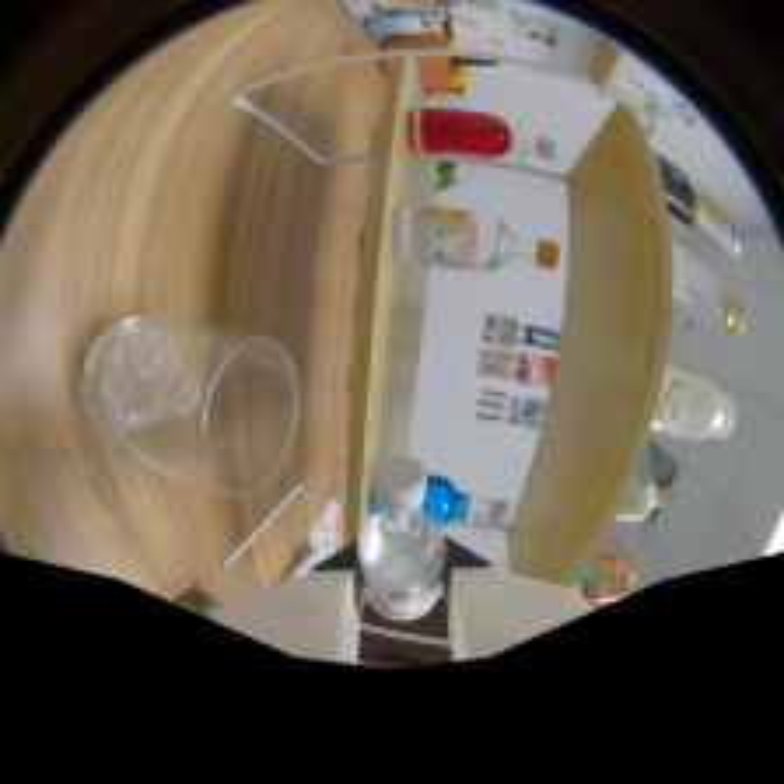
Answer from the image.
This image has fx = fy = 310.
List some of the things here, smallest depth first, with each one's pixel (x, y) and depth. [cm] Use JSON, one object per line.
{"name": "clear glass with ice", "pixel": [197, 404], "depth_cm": 7.7}
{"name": "glass bottle with cork", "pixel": [425, 236], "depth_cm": 15.2}
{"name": "wooden shelf", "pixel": [614, 334], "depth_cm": 17.6}
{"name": "orange can", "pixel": [610, 575], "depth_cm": 18.2}
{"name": "blue bottle", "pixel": [442, 502], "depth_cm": 19.5}

